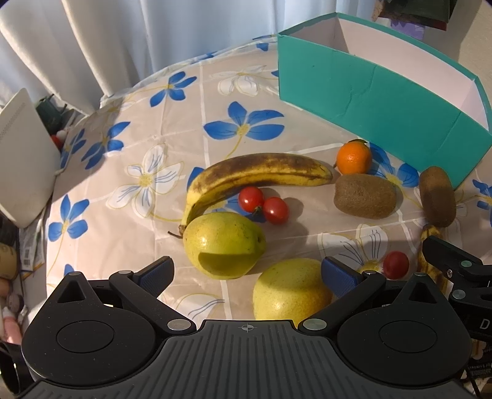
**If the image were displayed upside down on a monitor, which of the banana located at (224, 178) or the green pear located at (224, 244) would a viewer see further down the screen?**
the banana

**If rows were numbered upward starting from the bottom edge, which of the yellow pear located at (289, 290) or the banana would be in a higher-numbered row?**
the banana

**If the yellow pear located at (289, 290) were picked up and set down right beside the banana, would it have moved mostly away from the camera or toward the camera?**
away from the camera

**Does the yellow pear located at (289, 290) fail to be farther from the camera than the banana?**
yes

